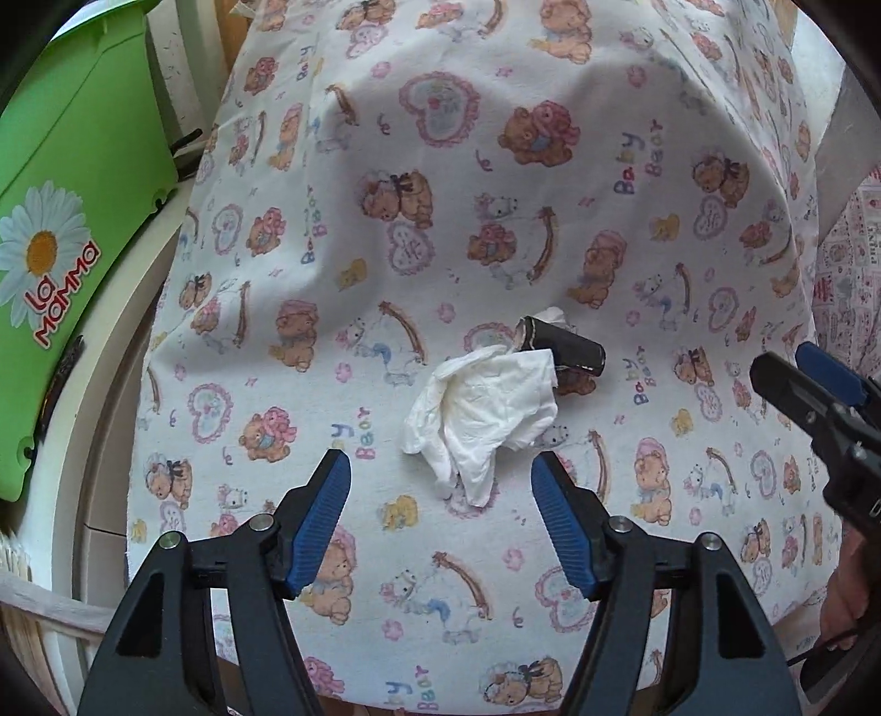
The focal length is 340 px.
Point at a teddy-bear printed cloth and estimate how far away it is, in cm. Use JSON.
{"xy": [414, 177], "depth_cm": 13.4}
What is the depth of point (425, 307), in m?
0.176
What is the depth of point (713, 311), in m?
0.166
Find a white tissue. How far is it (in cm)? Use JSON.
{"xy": [488, 399], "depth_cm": 14.4}
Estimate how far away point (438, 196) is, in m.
0.138
